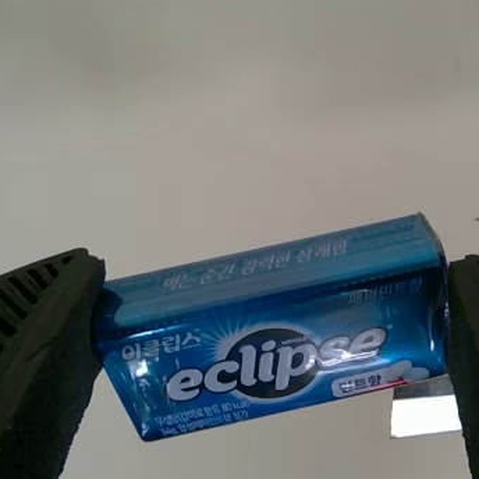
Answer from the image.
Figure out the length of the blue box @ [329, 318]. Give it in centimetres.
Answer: 7 cm
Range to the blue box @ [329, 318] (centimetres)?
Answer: 11 cm
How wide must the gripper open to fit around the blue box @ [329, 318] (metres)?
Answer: 0.04 m
